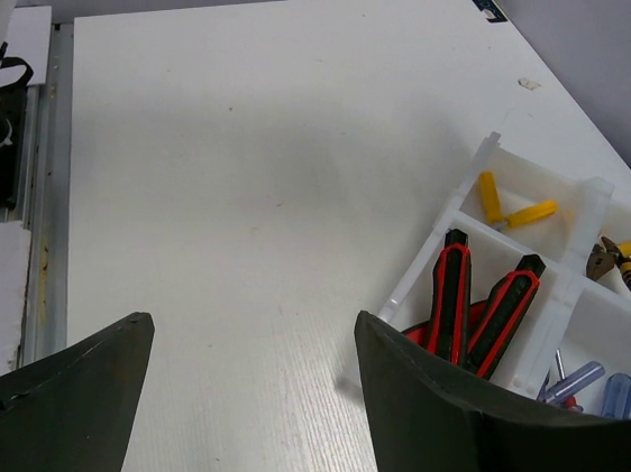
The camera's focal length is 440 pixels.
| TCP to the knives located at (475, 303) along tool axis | 16.8 centimetres. |
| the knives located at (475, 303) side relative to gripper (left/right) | Right. |
